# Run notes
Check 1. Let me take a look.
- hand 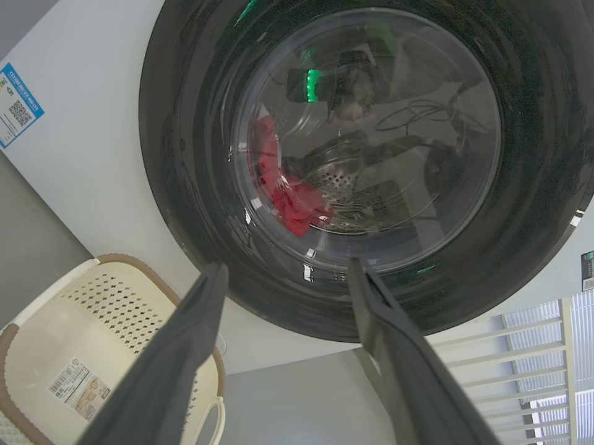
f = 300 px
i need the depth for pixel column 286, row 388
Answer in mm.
875 mm
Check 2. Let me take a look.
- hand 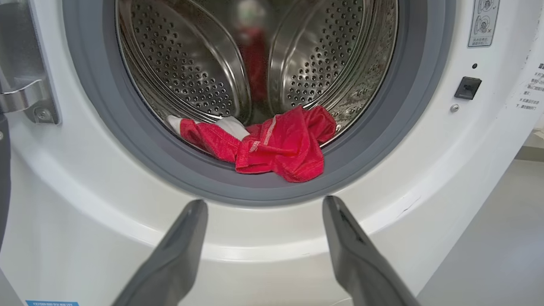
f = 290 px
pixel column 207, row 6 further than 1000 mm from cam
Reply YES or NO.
NO
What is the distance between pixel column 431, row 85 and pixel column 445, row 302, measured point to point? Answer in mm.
530 mm
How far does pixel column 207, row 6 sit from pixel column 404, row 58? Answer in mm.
358 mm
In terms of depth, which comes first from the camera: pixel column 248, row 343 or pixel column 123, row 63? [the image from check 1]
pixel column 123, row 63
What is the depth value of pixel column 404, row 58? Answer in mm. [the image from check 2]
283 mm
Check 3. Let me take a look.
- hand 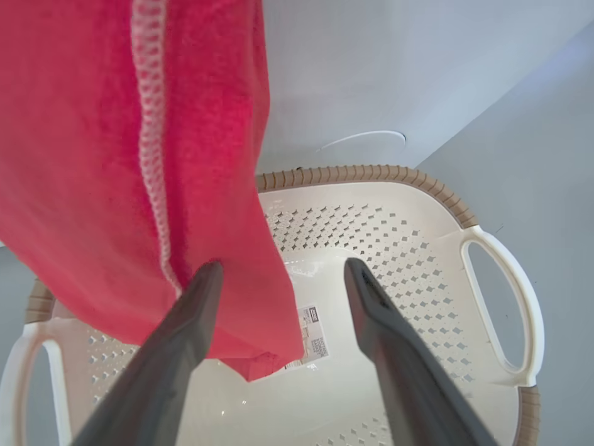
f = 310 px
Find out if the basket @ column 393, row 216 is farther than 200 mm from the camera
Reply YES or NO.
YES
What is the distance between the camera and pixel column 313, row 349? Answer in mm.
293 mm
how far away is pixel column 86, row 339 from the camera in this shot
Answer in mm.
192 mm
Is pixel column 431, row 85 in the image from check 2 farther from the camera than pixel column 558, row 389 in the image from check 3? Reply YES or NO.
NO
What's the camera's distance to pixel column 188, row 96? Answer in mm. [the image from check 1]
291 mm
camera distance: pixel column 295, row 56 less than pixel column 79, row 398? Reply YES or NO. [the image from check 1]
YES
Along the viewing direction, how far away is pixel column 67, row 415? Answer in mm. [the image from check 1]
381 mm
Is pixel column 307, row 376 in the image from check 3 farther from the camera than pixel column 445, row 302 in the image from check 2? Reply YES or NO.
NO
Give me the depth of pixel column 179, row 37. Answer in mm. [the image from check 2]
504 mm
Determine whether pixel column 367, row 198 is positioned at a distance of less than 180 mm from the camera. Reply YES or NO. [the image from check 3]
NO
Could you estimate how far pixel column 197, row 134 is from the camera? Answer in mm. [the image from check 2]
343 mm
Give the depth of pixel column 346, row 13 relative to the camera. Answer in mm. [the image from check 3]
117 mm
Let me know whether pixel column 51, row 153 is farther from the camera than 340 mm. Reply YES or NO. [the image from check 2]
NO
